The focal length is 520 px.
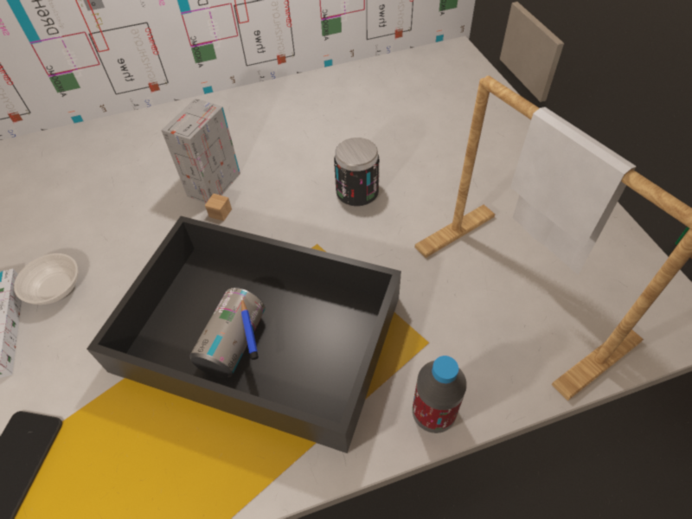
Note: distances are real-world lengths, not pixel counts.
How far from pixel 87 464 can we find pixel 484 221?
72.3 centimetres

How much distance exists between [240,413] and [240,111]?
0.703 metres

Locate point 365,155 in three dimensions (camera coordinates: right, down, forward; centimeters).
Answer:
(3.4, -18.0, 90.3)

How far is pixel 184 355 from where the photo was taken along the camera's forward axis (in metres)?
0.792

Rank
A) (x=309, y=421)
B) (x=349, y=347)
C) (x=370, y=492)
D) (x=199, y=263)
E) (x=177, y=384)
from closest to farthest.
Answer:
(x=309, y=421), (x=177, y=384), (x=349, y=347), (x=199, y=263), (x=370, y=492)

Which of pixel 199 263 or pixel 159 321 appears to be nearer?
pixel 159 321

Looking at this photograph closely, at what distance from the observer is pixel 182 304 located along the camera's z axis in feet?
2.788

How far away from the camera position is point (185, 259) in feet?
2.950

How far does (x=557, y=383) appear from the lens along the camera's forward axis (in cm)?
73.6

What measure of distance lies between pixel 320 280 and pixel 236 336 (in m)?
0.180

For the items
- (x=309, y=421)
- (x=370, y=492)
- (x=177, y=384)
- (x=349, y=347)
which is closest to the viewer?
(x=309, y=421)

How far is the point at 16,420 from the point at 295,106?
0.792m

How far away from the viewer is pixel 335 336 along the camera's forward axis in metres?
0.804

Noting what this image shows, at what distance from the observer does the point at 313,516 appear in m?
1.467

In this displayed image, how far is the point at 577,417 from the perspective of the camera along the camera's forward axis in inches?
63.47

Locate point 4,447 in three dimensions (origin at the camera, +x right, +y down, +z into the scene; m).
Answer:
(-0.464, 0.256, 0.710)

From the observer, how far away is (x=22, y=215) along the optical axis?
38.86 inches

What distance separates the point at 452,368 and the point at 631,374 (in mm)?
318

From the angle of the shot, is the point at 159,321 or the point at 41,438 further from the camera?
the point at 159,321

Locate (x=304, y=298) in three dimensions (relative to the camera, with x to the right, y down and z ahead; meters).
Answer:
(-0.067, 0.064, 0.848)

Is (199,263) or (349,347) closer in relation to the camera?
(349,347)

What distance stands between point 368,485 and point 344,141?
1.845ft

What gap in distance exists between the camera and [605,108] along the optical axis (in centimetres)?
251.7
